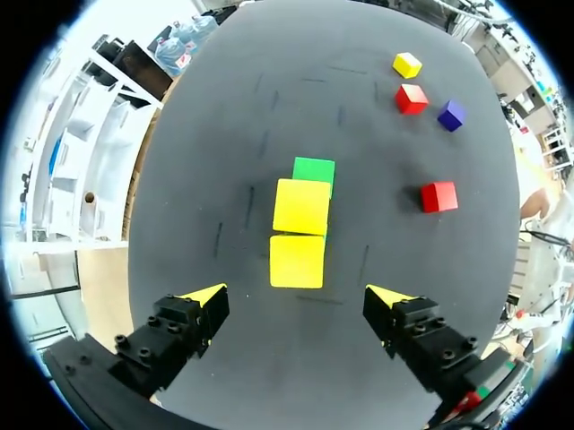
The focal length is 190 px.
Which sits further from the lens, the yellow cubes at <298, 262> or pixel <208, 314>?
yellow cubes at <298, 262>
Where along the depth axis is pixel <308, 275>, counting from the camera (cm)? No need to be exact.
10
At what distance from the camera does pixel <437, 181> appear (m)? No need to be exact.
0.18
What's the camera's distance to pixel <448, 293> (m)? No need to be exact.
0.17
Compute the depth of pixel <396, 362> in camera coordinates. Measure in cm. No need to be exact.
17
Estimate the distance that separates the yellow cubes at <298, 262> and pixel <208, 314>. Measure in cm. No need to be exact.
6
